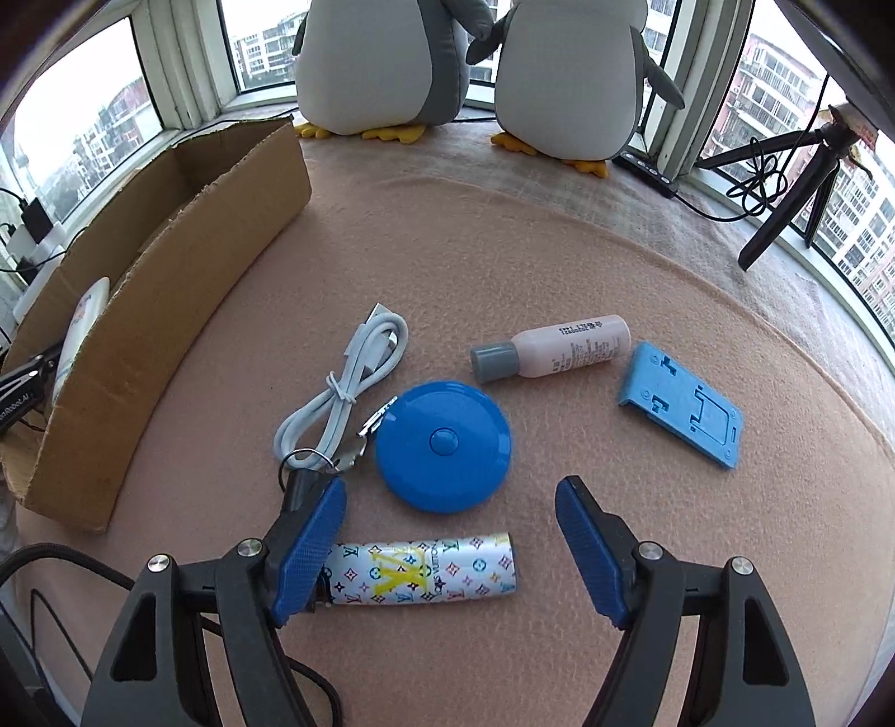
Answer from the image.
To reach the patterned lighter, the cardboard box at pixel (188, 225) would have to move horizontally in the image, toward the right.
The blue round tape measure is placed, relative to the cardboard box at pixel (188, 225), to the right in this shot.
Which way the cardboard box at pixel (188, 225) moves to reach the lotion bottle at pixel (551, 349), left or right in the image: right.
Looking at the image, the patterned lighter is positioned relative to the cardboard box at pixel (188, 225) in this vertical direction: down.
